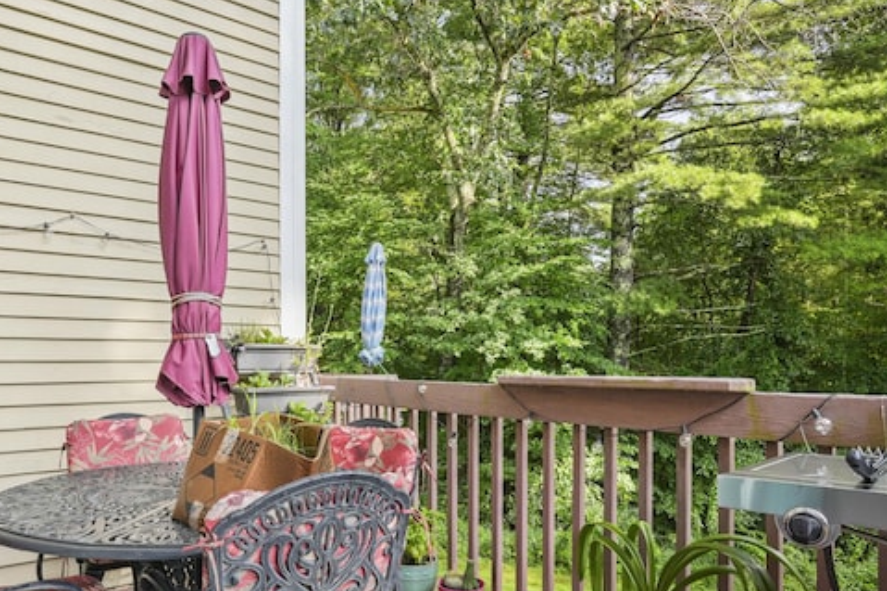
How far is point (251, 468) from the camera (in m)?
1.72
